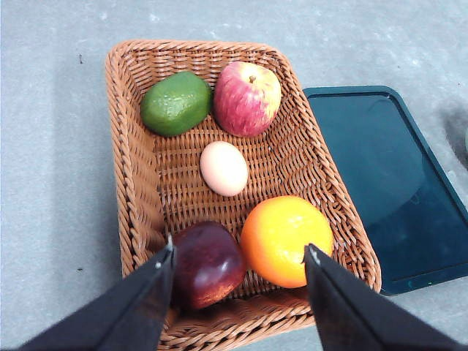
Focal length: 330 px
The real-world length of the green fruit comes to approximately 7.7cm.
